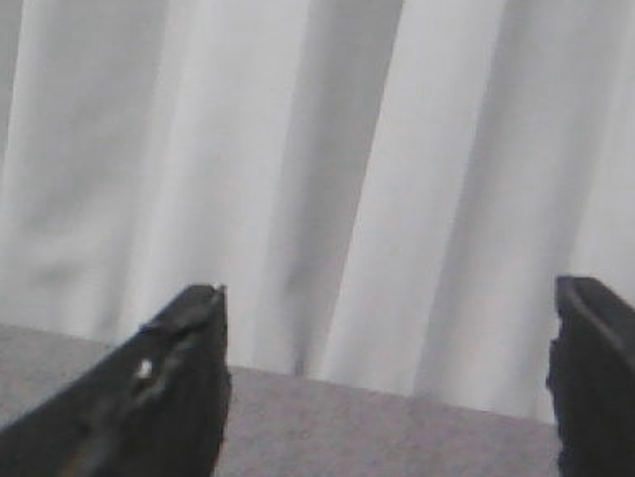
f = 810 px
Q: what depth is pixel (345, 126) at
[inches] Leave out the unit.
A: 24.3
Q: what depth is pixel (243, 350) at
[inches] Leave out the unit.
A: 26.8
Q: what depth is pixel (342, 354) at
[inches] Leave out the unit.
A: 26.3
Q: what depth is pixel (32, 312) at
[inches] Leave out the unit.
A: 27.9
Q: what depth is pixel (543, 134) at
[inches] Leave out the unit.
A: 23.5
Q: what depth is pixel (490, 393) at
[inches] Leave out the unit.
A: 25.8
